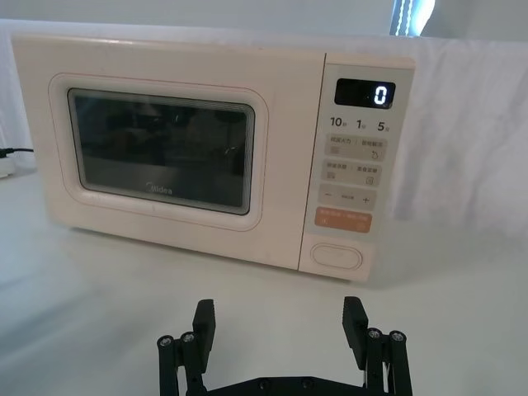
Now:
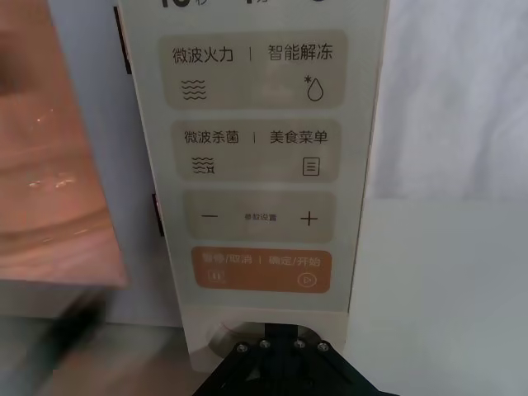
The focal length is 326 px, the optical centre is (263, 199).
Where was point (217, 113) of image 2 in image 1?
[340, 158]
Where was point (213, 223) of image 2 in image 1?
[328, 197]
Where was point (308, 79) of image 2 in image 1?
[373, 152]
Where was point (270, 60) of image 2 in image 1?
[362, 144]
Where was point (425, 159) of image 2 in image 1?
[431, 199]
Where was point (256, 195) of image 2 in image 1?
[348, 188]
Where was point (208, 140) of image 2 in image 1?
[335, 167]
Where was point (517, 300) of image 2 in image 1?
[466, 275]
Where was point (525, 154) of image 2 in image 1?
[500, 204]
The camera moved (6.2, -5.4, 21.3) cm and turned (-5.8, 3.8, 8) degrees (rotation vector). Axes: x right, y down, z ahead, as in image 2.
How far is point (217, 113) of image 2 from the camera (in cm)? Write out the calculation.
Same point in image 1: (340, 158)
Lens distortion: small
With the camera's turn undone = (340, 158) rotated by (5.8, -3.8, -8) degrees = (310, 116)
Shift in x = 310 - 217 = 93 px
Pixels from centre = 310 - 263 = 47 px
Depth = (focal length * move right - pixels from centre * move ahead) / shift = (326 * 6.2 - 47 * 21.3) / 93 = (2021.2 - 1001.1) / 93 = 1020.1 / 93 = 11.0 cm
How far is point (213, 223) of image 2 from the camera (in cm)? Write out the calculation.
Same point in image 1: (328, 197)
Lens distortion: small
With the camera's turn undone = (328, 197) rotated by (5.8, -3.8, -8) degrees = (303, 157)
Shift in x = 303 - 213 = 90 px
Pixels from centre = 303 - 263 = 40 px
Depth = (focal length * move right - pixels from centre * move ahead) / shift = (326 * 6.2 - 40 * 21.3) / 90 = (2021.2 - 852) / 90 = 1169.2 / 90 = 13.0 cm
